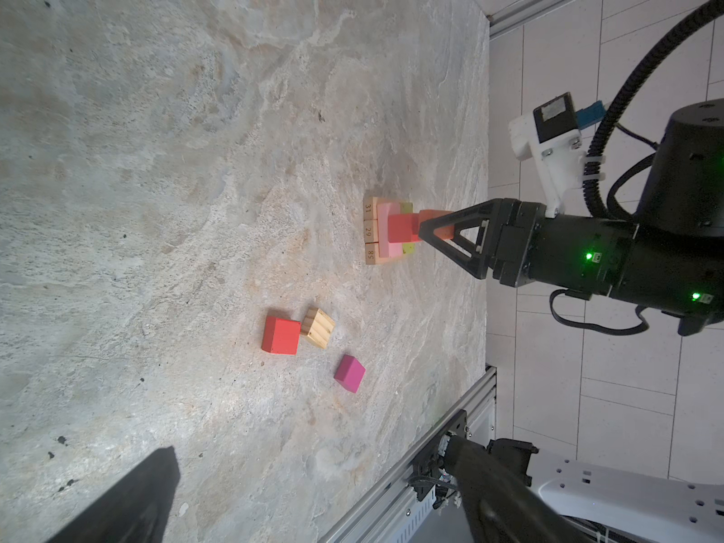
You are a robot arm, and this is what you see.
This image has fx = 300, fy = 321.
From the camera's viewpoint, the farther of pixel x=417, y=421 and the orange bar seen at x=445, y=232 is pixel x=417, y=421.
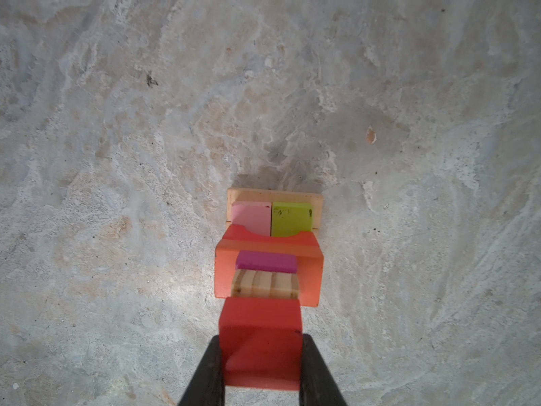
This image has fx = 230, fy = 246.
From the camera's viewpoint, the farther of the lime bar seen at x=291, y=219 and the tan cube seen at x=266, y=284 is the lime bar.
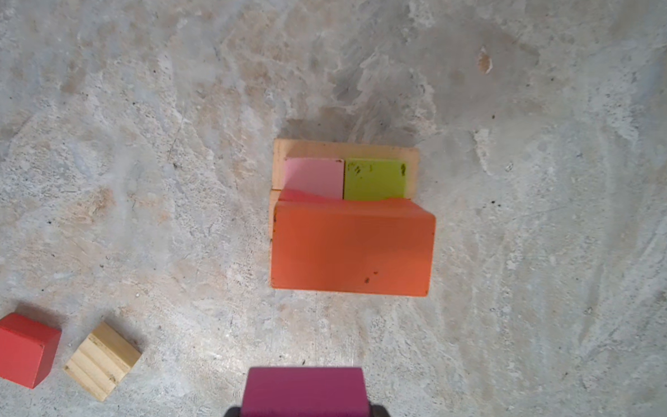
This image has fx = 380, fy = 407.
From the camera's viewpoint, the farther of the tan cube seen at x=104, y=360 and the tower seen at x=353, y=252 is the tan cube.
